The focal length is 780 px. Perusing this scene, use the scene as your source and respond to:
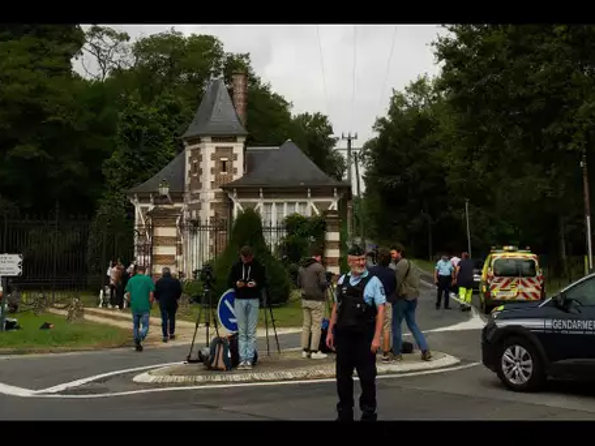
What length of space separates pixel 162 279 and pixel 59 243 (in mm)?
14080

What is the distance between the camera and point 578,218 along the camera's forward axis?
52.4m

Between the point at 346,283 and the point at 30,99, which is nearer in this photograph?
the point at 346,283

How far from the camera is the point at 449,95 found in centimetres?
2893

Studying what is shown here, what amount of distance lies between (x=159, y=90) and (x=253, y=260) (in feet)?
181

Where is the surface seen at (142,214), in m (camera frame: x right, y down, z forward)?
(-8.88, -0.49, 44.86)

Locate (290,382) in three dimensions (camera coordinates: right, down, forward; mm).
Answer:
(-106, 2353, 11539)

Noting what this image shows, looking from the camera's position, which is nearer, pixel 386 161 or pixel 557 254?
pixel 557 254

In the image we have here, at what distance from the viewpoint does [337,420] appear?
813cm

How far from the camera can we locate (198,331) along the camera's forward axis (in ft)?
68.1

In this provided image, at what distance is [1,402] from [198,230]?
2336 cm

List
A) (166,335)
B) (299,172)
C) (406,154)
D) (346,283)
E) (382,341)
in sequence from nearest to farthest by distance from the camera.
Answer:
(346,283) < (382,341) < (166,335) < (299,172) < (406,154)

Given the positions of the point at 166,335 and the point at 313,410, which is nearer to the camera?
the point at 313,410

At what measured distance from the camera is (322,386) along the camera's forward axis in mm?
11156

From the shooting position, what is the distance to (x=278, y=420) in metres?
8.51

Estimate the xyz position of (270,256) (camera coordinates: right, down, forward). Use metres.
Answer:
(-0.88, 1.10, 25.79)

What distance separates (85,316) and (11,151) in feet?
87.8

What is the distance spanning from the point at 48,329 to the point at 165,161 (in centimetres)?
3465

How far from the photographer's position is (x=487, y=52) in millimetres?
26140

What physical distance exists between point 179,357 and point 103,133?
142 ft

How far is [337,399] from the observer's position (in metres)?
10.1

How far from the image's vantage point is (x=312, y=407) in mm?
9497

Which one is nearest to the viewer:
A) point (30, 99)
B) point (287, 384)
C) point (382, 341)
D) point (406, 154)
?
point (287, 384)
